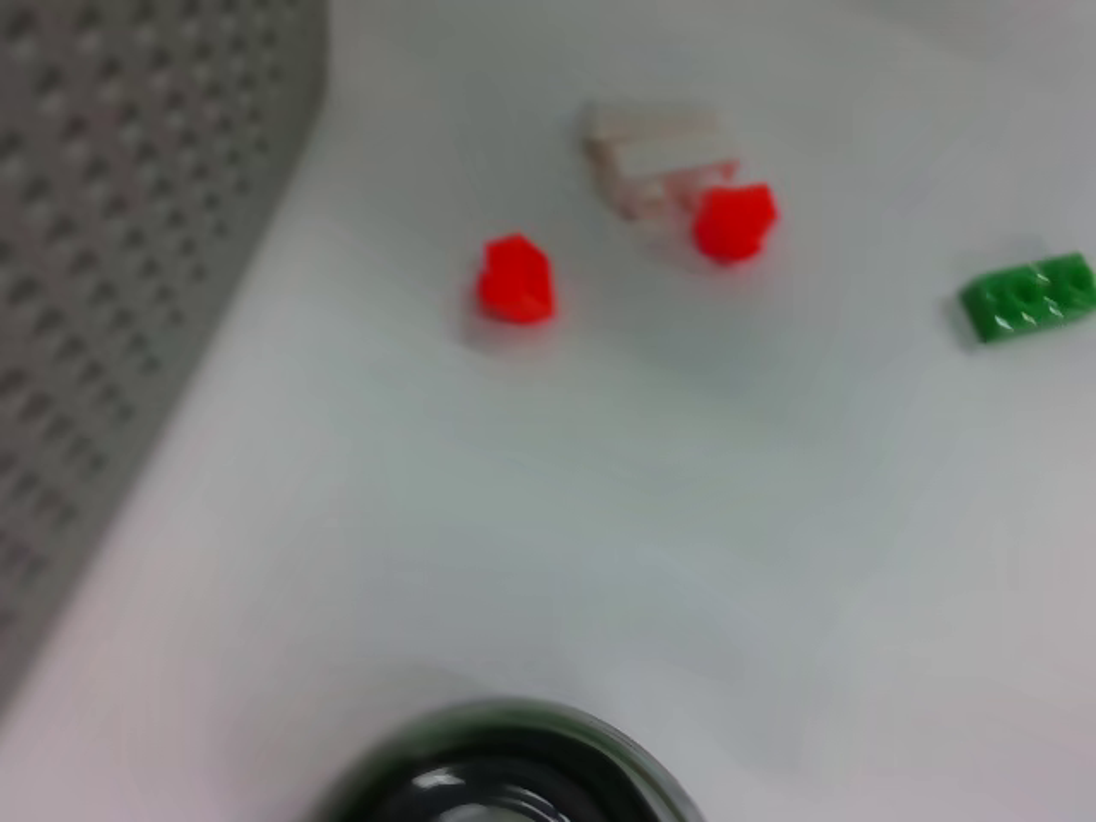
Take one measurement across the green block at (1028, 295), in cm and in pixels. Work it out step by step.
Physical span ≈ 1.6 cm
Endpoints: (1021, 265), (1037, 328)
Span in pixels = √((1037 - 1021)² + (328 - 265)²) = 65 px
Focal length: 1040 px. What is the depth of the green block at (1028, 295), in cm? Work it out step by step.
Depth = focal length · physical span / span in pixels = 1040 · 1.6 / 65 = 25.6 cm
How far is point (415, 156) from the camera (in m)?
0.253
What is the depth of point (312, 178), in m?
0.247
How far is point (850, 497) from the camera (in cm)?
24.3
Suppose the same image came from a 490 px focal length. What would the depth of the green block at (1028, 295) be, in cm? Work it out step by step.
Depth = focal length · physical span / span in pixels = 490 · 1.6 / 65 = 12.1 cm
